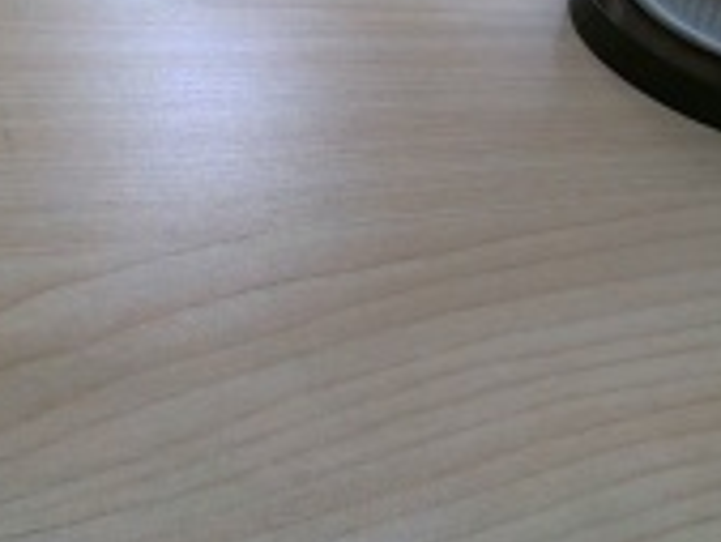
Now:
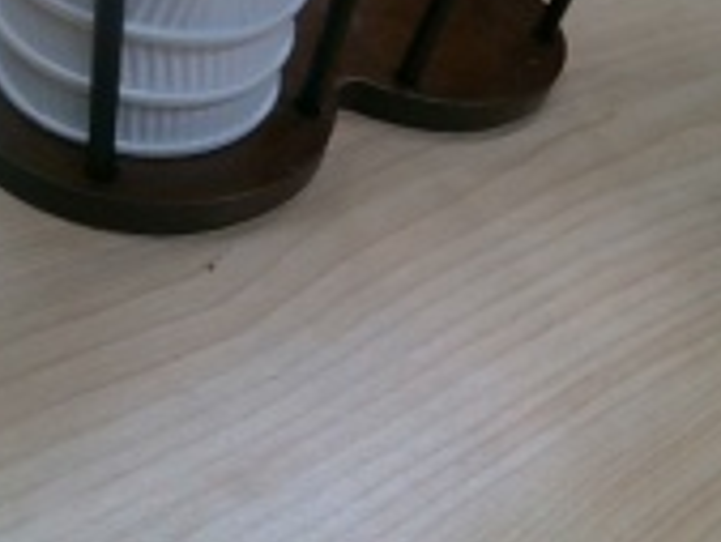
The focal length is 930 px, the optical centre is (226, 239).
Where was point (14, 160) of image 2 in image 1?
[675, 64]
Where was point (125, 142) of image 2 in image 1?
out of view
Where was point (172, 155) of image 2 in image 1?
out of view
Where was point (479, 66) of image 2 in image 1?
out of view
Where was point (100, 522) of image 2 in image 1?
out of view
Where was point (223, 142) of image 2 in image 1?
out of view
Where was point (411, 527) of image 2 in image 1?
out of view
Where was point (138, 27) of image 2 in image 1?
out of view
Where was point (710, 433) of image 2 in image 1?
out of view
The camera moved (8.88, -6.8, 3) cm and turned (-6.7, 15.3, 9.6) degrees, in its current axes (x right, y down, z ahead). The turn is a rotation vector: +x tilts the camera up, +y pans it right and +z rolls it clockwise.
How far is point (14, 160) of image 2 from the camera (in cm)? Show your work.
Same point in image 1: (675, 64)
Lens distortion: small
Without the rotation = (675, 64) rotated by (6.7, -15.3, -9.6) degrees = (367, -82)
Parallax in x = 367 − 14 = 353 px
Pixels from centre = 367 − 226 = 141 px
Depth = (focal length × move right − pixels from centre × move ahead) ÷ parallax = (930 × 8.88 − 141 × 3) ÷ 353 = (8258.4 − 423) ÷ 353 = 7835.4 ÷ 353 = 22.2 cm
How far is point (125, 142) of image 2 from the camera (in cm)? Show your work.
Same point in image 1: out of view, so can't triangulate
Depth by eye ≈ 22.4 cm
